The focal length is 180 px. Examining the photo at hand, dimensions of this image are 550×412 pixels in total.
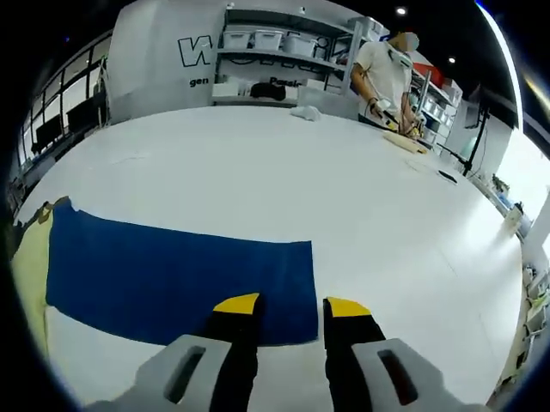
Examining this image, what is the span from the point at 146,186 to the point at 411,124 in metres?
1.406

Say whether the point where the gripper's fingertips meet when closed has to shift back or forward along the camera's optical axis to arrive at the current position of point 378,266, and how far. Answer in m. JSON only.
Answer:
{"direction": "forward", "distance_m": 0.033}

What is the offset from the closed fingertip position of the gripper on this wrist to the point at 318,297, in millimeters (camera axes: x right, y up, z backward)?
(15, -9, -4)

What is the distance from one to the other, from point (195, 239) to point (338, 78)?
2.881m

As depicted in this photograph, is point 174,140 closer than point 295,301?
No

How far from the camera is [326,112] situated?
3.063 feet

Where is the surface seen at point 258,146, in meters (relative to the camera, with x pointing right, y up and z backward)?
(-0.054, 0.140, -0.346)

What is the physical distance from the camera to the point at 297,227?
18.8cm

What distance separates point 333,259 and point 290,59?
8.202ft

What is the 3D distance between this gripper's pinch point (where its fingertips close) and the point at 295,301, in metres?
0.010

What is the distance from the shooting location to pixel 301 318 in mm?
116

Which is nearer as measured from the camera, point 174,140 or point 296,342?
point 296,342

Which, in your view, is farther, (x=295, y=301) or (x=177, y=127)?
(x=177, y=127)

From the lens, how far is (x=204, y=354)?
4.6cm

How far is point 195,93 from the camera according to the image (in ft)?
5.775

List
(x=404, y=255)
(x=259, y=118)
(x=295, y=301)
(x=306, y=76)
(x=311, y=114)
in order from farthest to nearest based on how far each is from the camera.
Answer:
(x=306, y=76)
(x=311, y=114)
(x=259, y=118)
(x=404, y=255)
(x=295, y=301)

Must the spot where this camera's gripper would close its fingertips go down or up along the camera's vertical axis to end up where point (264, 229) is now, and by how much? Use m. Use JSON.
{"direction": "up", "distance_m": 0.041}

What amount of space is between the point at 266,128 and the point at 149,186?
13.99 inches

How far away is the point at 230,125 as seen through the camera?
0.455 metres

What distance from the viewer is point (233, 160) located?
284 millimetres

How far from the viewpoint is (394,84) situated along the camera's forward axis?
789mm

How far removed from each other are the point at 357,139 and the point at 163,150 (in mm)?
567

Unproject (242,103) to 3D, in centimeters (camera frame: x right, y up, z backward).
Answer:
(-51.4, 136.2, -186.6)

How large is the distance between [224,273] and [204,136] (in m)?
0.362

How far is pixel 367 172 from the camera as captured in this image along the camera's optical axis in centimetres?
33.2

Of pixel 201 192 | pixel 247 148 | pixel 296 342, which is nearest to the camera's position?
pixel 296 342

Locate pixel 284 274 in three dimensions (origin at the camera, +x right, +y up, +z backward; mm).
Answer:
(0, -48, -143)
